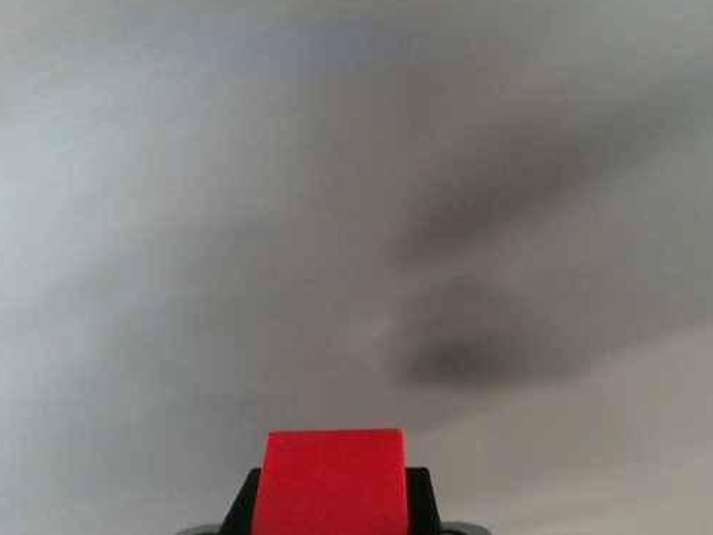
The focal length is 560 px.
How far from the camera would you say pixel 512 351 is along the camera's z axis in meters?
0.178

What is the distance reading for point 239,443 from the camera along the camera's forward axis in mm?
225

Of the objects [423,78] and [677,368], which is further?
[677,368]

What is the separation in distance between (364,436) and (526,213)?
7.4 centimetres

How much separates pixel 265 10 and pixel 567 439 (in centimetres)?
16.9

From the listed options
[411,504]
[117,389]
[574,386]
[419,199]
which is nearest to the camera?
[411,504]

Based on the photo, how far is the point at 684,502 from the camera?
205 mm

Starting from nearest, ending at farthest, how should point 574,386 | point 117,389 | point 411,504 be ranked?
point 411,504
point 574,386
point 117,389

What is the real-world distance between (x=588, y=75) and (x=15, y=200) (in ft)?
0.551

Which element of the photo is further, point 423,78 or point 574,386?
point 574,386

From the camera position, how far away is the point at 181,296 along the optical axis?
0.612 feet

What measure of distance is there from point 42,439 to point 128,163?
15.2 cm

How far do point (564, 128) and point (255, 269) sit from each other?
9.8cm

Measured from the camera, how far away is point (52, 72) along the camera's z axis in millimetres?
151

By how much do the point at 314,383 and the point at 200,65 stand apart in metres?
0.111

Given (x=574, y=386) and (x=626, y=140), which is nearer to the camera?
(x=626, y=140)

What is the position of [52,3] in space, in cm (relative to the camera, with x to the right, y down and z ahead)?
(-7.4, -6.5, 14.1)

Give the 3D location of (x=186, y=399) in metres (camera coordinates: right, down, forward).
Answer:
(-0.065, 0.051, 0.214)

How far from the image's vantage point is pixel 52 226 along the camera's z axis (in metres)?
0.179

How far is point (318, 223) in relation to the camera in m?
0.163

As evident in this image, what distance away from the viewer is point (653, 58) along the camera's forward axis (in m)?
0.126

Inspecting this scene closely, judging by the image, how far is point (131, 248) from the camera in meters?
0.179

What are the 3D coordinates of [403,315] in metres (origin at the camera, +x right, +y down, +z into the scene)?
(0.015, 0.015, 0.177)
